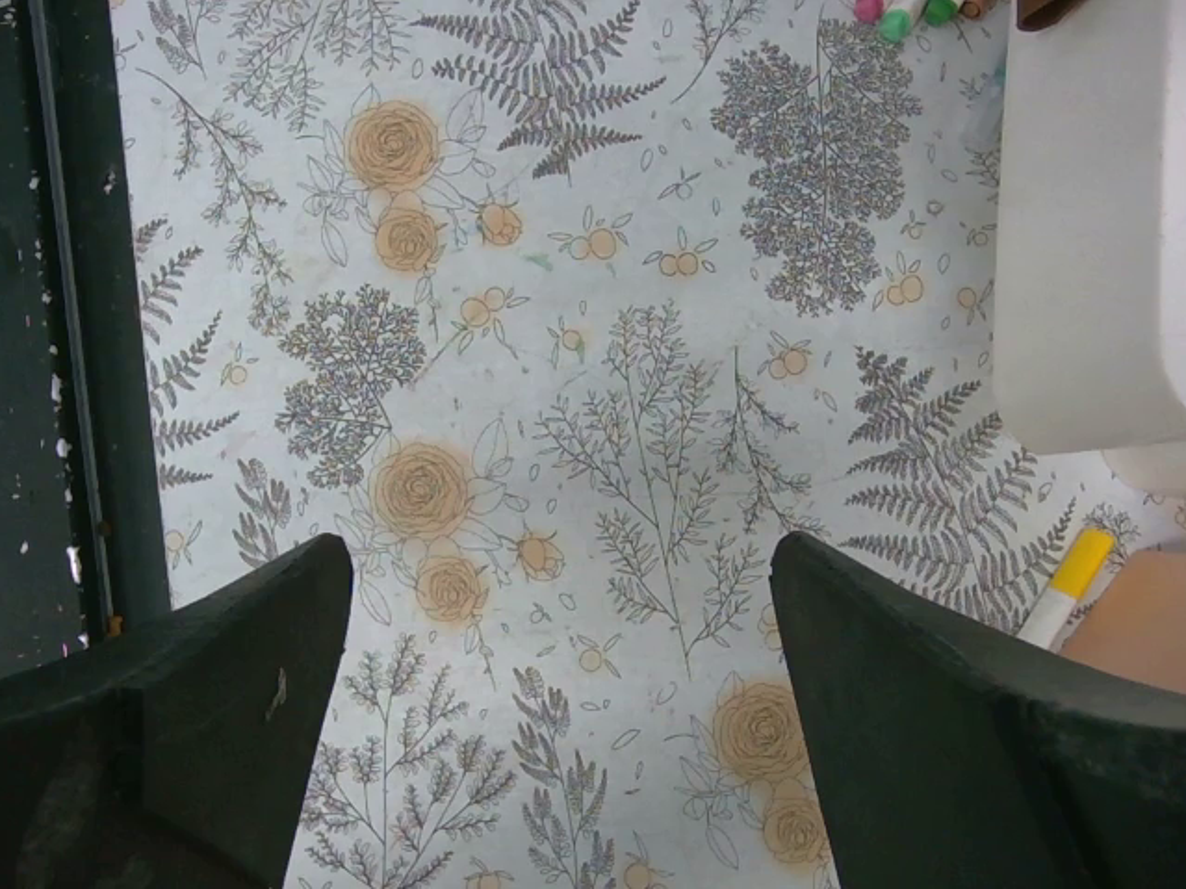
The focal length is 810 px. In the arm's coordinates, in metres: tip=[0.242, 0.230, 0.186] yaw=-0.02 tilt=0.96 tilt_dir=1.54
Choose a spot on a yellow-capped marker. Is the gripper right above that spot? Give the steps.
Yellow-capped marker: at (1095, 544)
Spot straight below the gripper: (560, 535)
Offset right in the picture ≈ 0.219 m
Offset up in the picture ≈ -0.006 m
Picture right, in the arm's axes = (cos(yaw), sin(yaw)) = (cos(-0.02), sin(-0.02)) = (1.000, -0.020)
Picture up, in the arm's axes = (-sin(yaw), cos(yaw)) = (0.020, 1.000)
Move = offset right × picture right + offset up × picture up = 0.219 × (1.000, -0.020) + (-0.006) × (0.020, 1.000) = (0.219, -0.010) m
New position = tip + move = (0.242, 0.230) + (0.219, -0.010) = (0.461, 0.220) m
Length of the move = √(0.219² + (-0.010)²) = 0.219 m
Lined up (within 0.02 m)? 0.219 ≥ 0.02, so no
